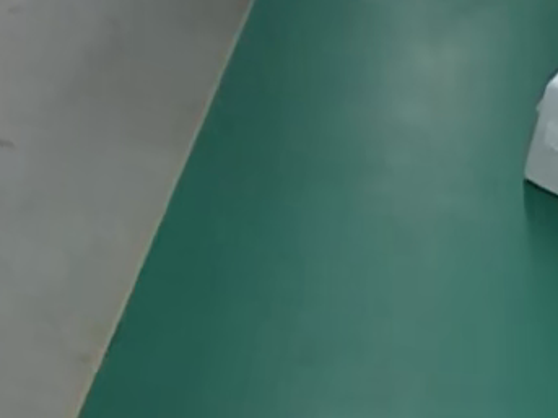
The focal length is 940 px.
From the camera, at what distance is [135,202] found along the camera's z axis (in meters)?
1.890

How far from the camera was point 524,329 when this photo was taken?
1.810 ft

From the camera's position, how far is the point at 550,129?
0.603 meters

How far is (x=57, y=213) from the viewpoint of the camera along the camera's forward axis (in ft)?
6.294

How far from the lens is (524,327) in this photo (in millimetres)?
552

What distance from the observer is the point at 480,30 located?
81.0cm

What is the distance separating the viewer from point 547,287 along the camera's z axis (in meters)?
0.578

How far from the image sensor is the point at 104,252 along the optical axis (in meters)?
1.892

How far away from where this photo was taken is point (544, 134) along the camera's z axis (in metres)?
0.610
